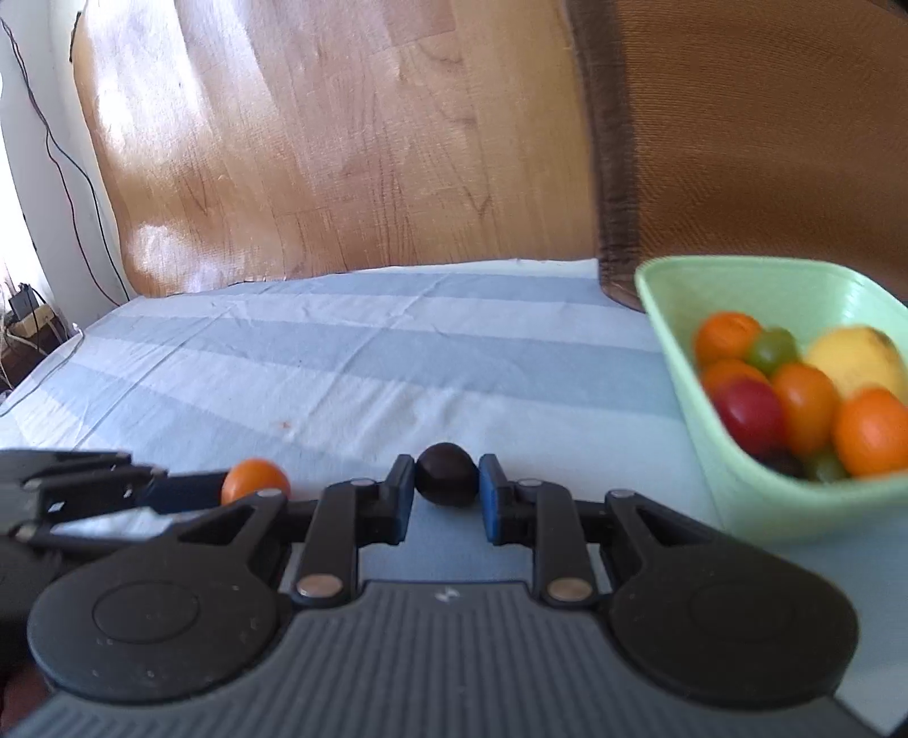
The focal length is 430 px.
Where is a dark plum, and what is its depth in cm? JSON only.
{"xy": [447, 474], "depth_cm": 13.6}
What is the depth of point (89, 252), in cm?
60.7
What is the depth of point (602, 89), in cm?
25.2
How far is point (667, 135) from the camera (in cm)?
25.4
